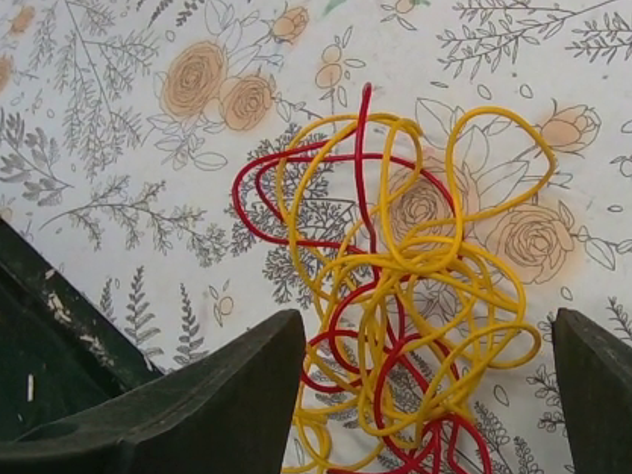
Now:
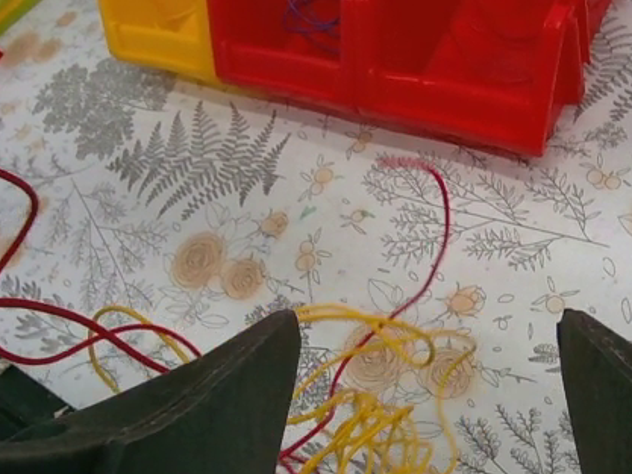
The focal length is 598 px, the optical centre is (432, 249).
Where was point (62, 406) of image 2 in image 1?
[49, 268]
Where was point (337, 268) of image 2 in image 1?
[372, 84]
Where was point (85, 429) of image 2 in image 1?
on the gripper
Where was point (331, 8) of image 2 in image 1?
out of view
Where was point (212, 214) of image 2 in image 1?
[213, 15]
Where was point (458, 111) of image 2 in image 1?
out of view
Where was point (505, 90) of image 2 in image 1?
out of view
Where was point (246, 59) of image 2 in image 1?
out of view
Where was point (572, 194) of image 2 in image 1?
out of view
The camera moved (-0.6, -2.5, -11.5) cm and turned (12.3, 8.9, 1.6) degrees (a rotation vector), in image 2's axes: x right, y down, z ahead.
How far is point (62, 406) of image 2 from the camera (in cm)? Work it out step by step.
Same point in image 1: (49, 268)
Lens distortion: small
Corrected for the turn = (49, 268) rotated by (-12.3, -8.9, -1.6) degrees = (-113, 425)
Parallax in x = -113 - 62 = -175 px
Pixels from centre = -113 - 432 = -545 px
Depth = (focal length * move right - pixels from centre * move ahead) / parallax = (598 * (-0.6) - (-545) * (-11.5)) / (-175) = (-358.8 - 6267.5) / (-175) = -6626.3 / (-175) = 37.9 cm
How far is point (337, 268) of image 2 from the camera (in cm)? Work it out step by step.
Same point in image 1: (372, 84)
Lens distortion: small
Corrected for the turn = (372, 84) rotated by (-12.3, -8.9, -1.6) degrees = (277, 217)
Parallax in x = 277 - 337 = -60 px
Pixels from centre = 277 - 432 = -155 px
Depth = (focal length * move right - pixels from centre * move ahead) / parallax = (598 * (-0.6) - (-155) * (-11.5)) / (-60) = (-358.8 - 1782.5) / (-60) = -2141.3 / (-60) = 35.7 cm
